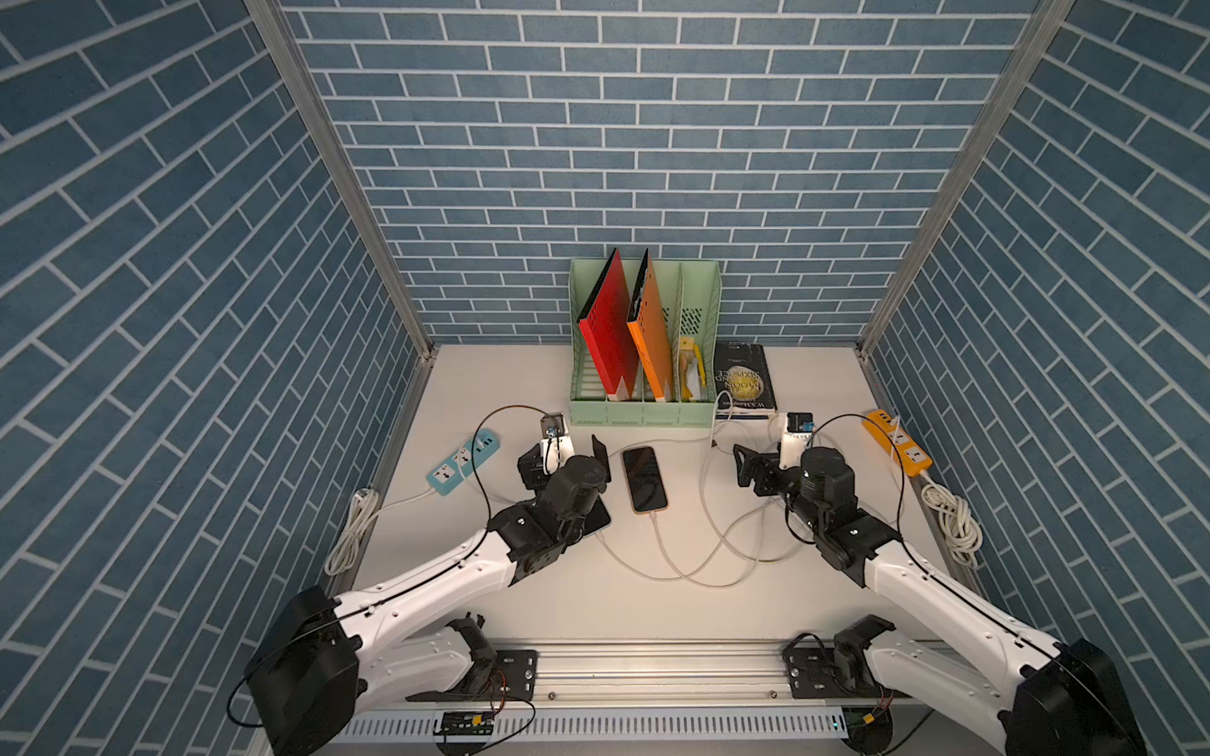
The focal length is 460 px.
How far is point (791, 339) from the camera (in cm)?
126.7
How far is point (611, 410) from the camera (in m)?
1.02
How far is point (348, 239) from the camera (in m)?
0.95
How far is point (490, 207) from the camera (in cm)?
97.8
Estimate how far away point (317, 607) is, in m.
0.42
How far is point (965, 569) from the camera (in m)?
0.92
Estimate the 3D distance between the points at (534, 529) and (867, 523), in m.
0.44
